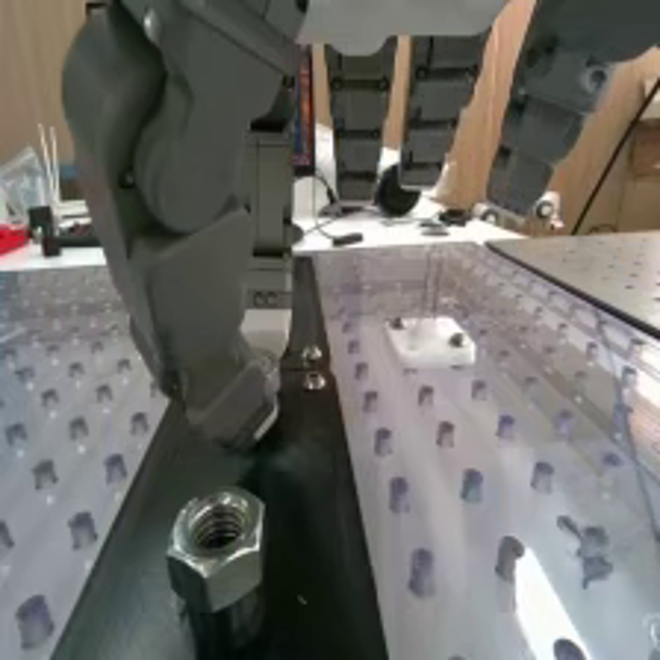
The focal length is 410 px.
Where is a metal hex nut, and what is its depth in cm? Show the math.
Location: (219, 561)
Edges: (169, 549), (263, 549)
Apparent size = 263 − 169 = 94 px
Physical size ≈ 1.8 cm
Depth = focal length × physical size ÷ apparent size = 410 × 1.8 ÷ 94 = 7.9 cm
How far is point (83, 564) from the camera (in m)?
0.110
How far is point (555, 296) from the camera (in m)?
0.277
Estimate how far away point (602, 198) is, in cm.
281.4
